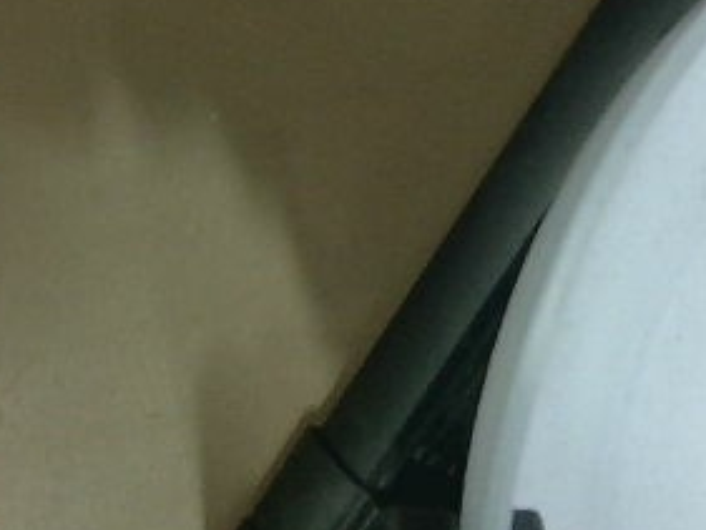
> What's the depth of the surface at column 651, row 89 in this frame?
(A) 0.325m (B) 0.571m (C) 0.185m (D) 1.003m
C
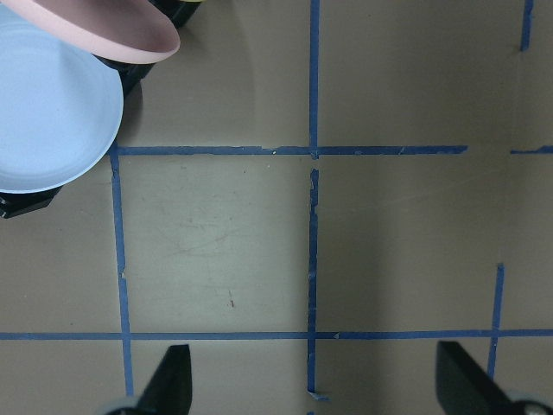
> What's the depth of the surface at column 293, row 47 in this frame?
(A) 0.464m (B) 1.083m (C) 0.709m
A
